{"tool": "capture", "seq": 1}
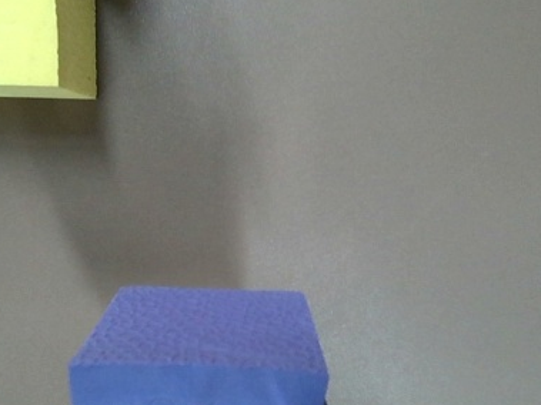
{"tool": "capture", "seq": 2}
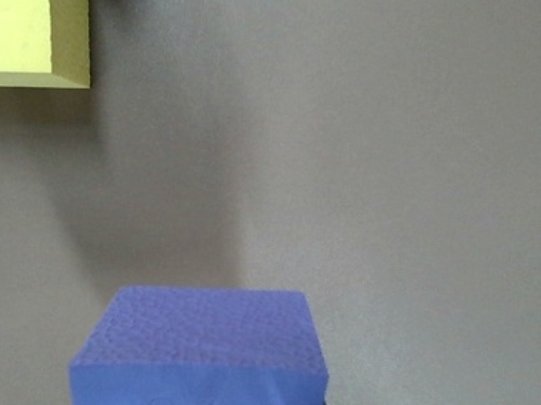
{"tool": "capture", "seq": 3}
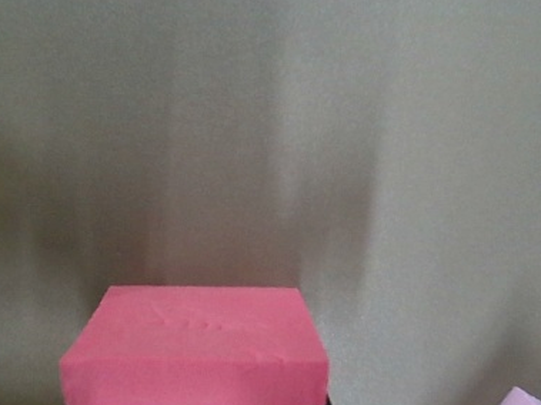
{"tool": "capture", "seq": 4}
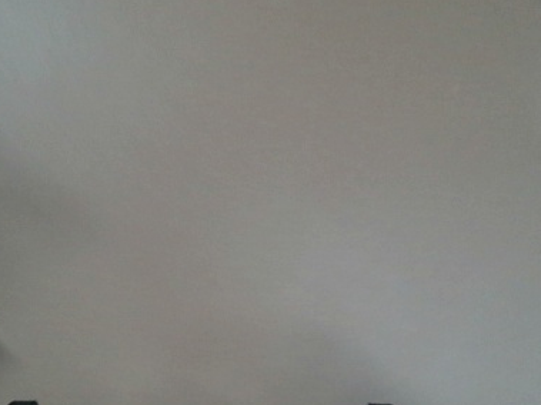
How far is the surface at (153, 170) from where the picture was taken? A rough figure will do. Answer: 0.38m.
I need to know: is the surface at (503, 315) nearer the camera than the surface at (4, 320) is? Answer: No.
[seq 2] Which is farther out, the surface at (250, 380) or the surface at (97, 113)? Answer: The surface at (97, 113).
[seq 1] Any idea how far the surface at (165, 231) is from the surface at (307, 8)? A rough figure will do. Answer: 0.12m.
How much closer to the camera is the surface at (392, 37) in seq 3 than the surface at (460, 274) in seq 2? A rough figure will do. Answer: 0.09m.
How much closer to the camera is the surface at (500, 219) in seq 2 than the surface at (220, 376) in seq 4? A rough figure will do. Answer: 0.12m.
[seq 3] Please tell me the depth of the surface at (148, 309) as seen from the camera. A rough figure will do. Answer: 0.15m.
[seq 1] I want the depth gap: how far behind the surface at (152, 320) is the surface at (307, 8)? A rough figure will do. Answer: 0.10m.
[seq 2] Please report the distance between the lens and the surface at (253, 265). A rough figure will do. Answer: 0.26m.
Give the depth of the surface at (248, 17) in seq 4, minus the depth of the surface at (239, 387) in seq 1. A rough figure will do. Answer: 0.27m.
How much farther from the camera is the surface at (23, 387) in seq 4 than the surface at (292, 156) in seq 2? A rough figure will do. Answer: 0.11m.
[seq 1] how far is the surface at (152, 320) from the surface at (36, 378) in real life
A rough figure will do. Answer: 0.14m.
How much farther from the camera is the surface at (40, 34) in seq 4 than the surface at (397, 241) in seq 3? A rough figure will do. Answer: 0.18m.
